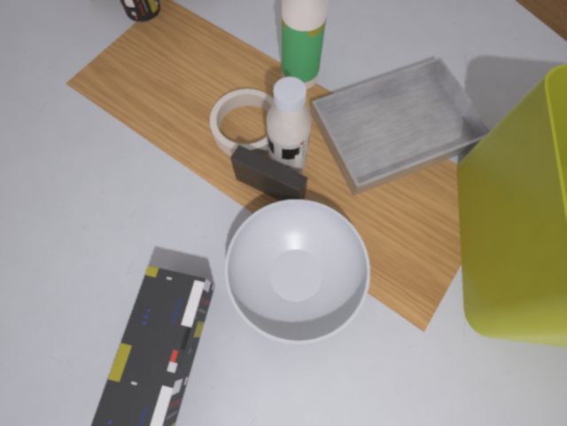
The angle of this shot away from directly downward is 20°.
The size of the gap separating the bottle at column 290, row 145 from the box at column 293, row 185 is 0.7 centimetres.
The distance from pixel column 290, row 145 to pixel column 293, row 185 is 4.4 centimetres.
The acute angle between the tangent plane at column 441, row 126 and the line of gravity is 90°.
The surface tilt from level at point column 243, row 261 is 44°.
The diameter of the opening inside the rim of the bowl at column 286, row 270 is 14.3 centimetres.
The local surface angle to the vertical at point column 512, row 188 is 0°.
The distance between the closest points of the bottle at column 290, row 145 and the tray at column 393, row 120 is 3.5 centimetres.
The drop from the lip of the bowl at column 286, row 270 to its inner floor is 4.6 centimetres.
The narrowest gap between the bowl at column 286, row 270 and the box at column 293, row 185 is 0.5 centimetres.
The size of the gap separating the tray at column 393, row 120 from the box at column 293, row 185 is 5.6 centimetres.
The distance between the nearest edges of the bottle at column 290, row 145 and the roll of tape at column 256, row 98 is 0.6 centimetres.
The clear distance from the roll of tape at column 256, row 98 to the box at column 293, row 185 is 1.2 centimetres.
